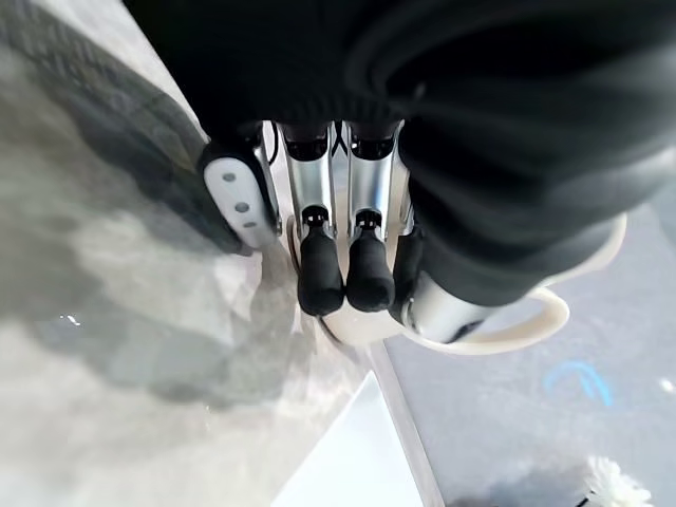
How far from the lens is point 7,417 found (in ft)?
0.151

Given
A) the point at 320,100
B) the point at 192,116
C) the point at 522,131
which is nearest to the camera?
the point at 522,131

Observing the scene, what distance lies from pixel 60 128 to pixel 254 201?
46 millimetres

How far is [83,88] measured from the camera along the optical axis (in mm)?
81

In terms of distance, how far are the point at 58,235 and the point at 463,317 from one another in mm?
95

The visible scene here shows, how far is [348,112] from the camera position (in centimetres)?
7.0

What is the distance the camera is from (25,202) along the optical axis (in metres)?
0.057

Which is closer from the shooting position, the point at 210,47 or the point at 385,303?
the point at 210,47

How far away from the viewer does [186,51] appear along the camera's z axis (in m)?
0.061

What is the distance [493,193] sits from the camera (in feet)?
0.182

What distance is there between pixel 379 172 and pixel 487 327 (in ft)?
1.078

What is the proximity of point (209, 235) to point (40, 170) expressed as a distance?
49mm

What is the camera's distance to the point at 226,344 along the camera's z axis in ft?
0.320

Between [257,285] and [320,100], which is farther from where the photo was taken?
[257,285]

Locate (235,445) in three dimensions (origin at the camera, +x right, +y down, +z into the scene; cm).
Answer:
(-2.8, 4.4, 8.6)

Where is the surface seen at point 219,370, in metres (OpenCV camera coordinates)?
(-0.034, 0.026, 0.090)

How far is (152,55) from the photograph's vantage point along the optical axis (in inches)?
4.58

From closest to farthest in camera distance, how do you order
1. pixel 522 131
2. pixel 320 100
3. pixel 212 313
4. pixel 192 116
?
pixel 522 131, pixel 320 100, pixel 212 313, pixel 192 116

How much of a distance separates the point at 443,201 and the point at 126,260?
67 millimetres

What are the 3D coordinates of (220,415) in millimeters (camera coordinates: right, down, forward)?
(-31, 36, 84)

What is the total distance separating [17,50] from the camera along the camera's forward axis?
6.7 cm

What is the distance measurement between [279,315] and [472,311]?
0.257ft
